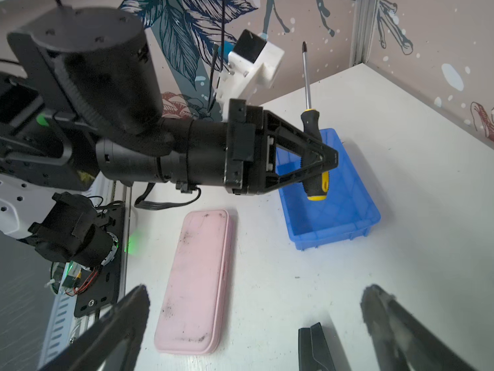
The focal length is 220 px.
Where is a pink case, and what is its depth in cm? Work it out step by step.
Position in the image: (195, 279)
Edges: (169, 276), (226, 287)
Apparent size = sqrt((226 - 169)^2 + (287 - 276)^2) = 58 px
Actual size ≈ 9.5 cm
Depth = focal length * actual size / apparent size = 220 * 9.5 / 58 = 36.0 cm
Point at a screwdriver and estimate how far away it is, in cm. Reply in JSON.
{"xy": [311, 124], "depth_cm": 22.2}
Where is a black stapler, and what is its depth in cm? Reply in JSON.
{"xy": [315, 348], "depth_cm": 27.0}
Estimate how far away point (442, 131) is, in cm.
45.5
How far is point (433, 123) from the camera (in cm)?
47.3
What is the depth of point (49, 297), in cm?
41.0
